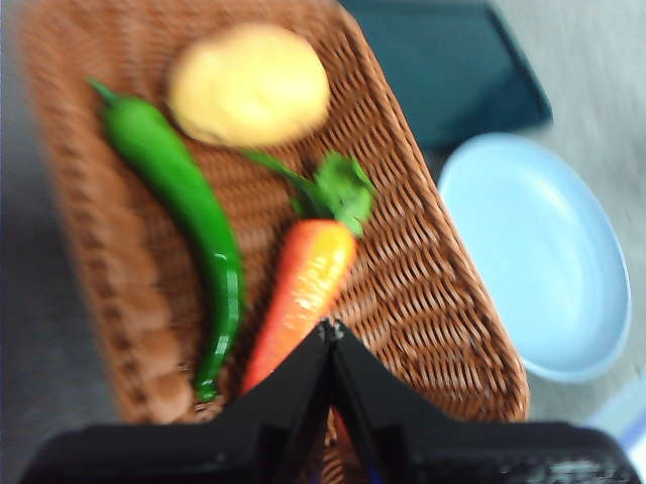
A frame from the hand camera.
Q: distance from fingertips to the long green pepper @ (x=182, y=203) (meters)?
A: ~0.136 meters
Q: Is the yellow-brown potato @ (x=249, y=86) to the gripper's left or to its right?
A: left
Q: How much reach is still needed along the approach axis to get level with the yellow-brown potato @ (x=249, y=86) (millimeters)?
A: ~140 millimeters
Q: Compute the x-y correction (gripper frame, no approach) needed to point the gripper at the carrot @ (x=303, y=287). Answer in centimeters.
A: left: 1.4 centimeters, down: 3.5 centimeters
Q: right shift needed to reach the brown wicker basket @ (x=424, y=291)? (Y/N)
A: Y
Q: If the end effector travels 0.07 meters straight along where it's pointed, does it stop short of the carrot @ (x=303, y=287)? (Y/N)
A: Y
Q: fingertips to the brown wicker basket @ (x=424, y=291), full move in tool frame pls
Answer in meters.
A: right: 0.058 meters, down: 0.056 meters, forward: 0.140 meters
